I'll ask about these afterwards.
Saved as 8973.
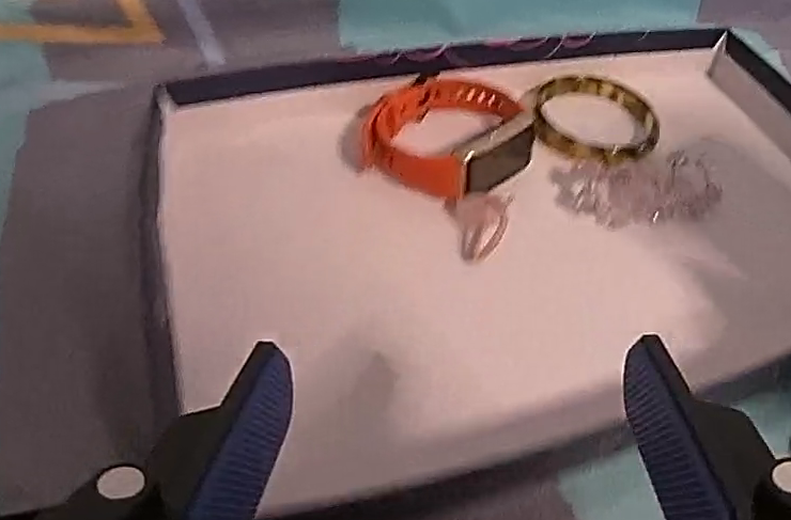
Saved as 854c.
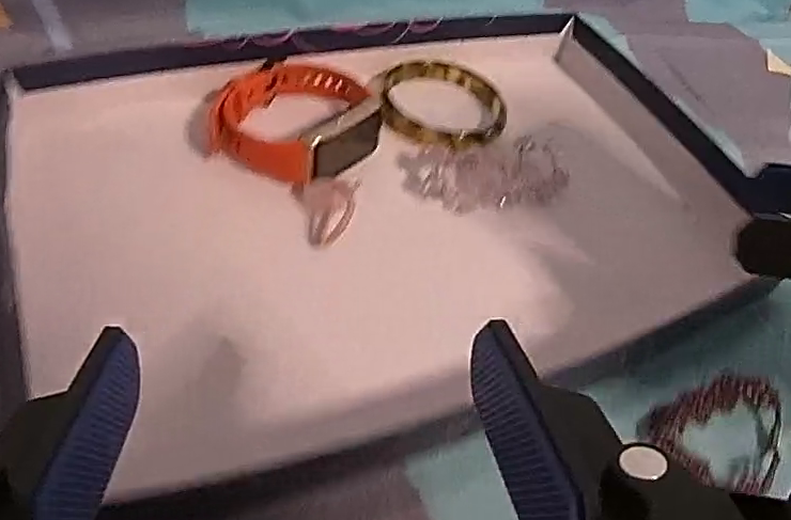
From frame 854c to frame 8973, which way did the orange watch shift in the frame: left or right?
Right.
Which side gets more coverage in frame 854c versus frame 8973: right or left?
Right.
